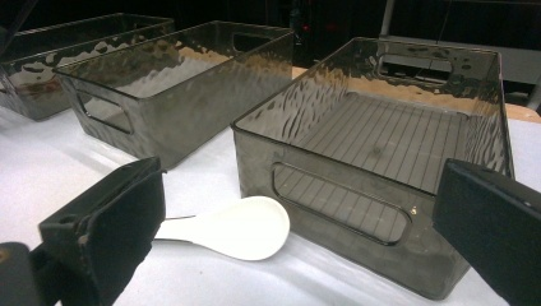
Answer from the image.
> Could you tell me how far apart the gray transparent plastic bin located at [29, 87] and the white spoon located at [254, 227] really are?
33.9 cm.
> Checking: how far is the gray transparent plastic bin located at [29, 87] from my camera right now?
33.1 cm.
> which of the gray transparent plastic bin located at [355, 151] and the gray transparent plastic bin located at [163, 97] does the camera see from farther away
The gray transparent plastic bin located at [355, 151].
